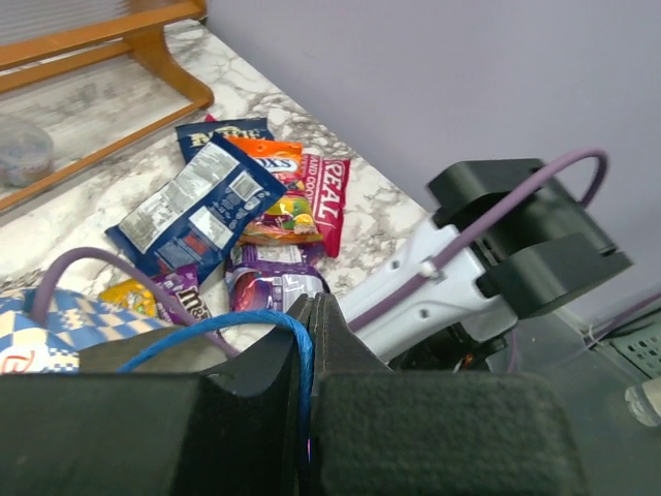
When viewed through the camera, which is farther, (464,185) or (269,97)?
(269,97)

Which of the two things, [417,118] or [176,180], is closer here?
[176,180]

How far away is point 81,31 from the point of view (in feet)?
1.490

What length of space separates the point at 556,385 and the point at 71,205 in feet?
2.523

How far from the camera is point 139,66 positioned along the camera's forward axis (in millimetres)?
699

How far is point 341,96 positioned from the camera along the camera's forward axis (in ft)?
2.669

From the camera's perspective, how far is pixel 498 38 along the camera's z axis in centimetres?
61.7

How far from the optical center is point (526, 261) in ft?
0.637

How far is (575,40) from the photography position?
56.7 centimetres

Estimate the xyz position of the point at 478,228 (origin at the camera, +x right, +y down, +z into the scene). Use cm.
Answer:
(7.7, -1.3, 21.5)

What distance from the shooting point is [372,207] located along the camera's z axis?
0.737 meters

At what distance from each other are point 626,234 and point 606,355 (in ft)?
0.816

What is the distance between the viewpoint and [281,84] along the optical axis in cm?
87.6

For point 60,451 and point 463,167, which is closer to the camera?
point 60,451

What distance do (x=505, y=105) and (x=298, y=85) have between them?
0.420 metres

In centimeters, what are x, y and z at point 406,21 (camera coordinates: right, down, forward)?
(12.1, -39.0, 67.4)

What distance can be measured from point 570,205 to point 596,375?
0.625 m

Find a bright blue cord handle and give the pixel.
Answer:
[244,316]
